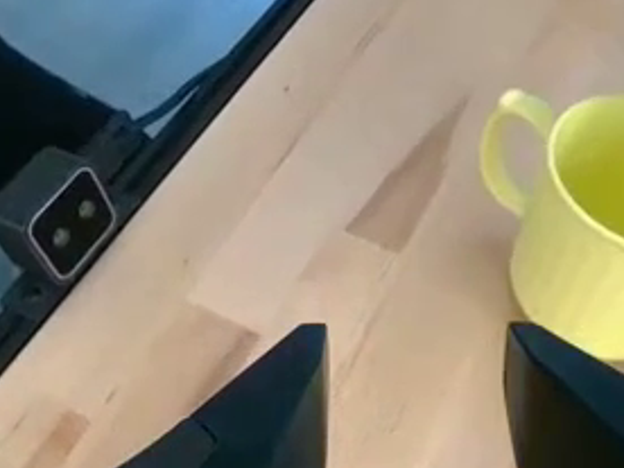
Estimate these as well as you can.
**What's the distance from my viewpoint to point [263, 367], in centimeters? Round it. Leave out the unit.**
9

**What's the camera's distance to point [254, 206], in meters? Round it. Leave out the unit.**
0.39

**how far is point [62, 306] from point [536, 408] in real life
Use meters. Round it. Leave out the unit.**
0.31

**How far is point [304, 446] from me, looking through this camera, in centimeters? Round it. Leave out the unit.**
8

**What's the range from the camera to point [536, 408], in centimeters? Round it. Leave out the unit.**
9

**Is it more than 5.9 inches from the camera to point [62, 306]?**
yes

